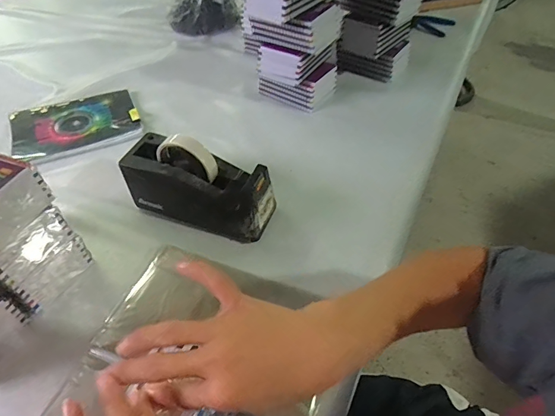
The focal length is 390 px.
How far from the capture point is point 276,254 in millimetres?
523

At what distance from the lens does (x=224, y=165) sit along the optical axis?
1.782ft

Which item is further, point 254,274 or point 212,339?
point 254,274

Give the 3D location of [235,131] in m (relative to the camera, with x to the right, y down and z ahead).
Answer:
(-0.075, -0.138, 0.702)

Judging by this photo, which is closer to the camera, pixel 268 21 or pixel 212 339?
pixel 212 339

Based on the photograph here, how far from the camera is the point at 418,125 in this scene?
0.85 metres

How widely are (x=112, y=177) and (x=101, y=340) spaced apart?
0.28 meters

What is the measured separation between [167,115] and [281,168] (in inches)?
10.57

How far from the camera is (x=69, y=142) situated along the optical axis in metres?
0.68

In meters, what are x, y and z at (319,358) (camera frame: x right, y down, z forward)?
(0.027, 0.096, 0.250)

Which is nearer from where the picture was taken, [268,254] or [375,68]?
[268,254]

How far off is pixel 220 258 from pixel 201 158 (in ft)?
0.45

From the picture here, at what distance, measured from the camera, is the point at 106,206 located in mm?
595

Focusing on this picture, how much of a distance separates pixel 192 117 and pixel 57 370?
1.571ft

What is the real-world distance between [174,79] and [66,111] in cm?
22.2

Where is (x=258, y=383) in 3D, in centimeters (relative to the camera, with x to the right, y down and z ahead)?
(-1.2, 10.9, 24.4)

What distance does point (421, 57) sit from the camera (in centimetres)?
89.8

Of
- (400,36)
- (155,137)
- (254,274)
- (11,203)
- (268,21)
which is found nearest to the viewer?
(11,203)

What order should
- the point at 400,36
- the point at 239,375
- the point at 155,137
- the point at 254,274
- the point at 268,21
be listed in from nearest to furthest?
the point at 239,375 < the point at 254,274 < the point at 155,137 < the point at 268,21 < the point at 400,36

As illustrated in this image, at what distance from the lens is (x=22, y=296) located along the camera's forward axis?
0.45 metres

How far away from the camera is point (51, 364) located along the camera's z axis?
0.44m

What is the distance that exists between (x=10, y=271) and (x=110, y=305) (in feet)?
0.38

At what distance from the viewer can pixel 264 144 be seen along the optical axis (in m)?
0.67
